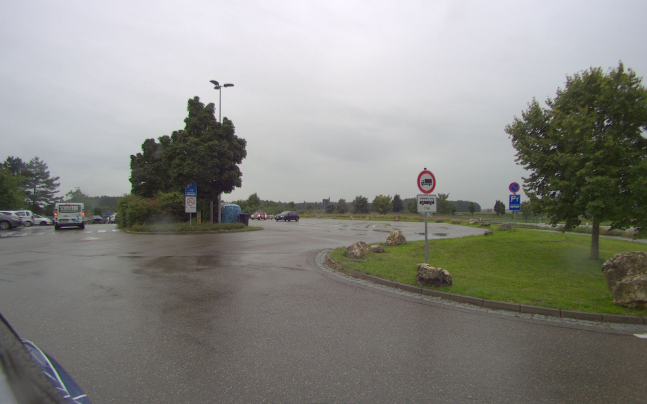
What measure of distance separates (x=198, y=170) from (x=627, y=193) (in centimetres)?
1830

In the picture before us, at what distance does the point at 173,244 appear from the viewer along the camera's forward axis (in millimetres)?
13954

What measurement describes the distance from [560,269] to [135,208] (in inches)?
878

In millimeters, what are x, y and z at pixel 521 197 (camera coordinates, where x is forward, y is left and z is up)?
(19116, -11524, 183)

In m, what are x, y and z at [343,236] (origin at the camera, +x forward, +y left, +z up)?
(17.51, -1.30, -1.81)

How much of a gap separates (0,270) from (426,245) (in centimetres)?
1229

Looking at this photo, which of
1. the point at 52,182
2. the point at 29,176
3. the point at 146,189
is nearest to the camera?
the point at 146,189

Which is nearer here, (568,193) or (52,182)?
(568,193)

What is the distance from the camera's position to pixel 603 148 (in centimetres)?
944

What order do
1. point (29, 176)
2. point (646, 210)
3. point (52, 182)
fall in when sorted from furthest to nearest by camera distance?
point (52, 182)
point (29, 176)
point (646, 210)

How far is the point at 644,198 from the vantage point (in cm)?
851

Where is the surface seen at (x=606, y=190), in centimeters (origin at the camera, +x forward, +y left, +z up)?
(859, -736, 27)

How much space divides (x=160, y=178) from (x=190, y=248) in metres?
18.4

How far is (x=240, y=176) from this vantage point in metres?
20.8

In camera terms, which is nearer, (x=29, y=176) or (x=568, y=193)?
(x=568, y=193)

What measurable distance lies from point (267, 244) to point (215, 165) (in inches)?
310

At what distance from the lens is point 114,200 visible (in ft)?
84.5

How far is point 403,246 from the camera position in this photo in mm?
12063

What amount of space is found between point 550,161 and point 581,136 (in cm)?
98

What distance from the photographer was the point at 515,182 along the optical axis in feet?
63.5

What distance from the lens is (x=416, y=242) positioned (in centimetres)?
1393

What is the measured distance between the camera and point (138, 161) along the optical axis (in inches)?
1101

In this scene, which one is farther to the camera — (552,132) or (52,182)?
(52,182)
